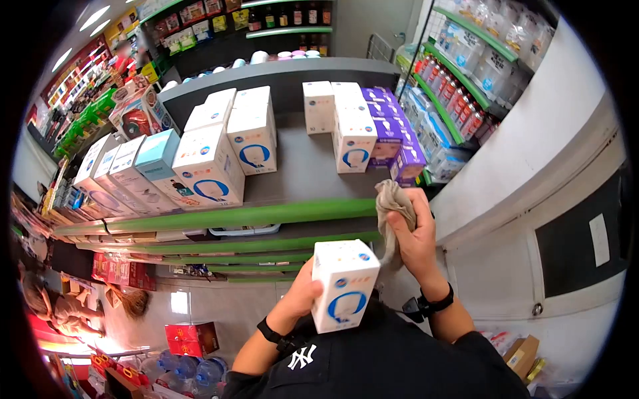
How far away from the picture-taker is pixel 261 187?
1.405ft

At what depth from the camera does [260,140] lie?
0.338 meters

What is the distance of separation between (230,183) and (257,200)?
0.294 ft

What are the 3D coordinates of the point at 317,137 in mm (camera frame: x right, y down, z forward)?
(-9, -185, 479)

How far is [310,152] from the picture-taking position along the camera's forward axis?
0.476 meters

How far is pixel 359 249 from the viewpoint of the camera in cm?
27.6

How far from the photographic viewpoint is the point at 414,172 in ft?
1.210

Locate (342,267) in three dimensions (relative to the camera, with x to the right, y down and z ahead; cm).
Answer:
(2.6, 6.6, 24.5)

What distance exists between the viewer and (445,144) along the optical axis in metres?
1.109

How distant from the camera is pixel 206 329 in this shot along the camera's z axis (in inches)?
52.80

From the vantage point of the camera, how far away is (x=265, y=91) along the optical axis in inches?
14.05

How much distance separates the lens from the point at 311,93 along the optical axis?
377 mm

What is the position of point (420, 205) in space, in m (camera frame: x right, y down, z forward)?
(0.152, -0.012, 0.287)
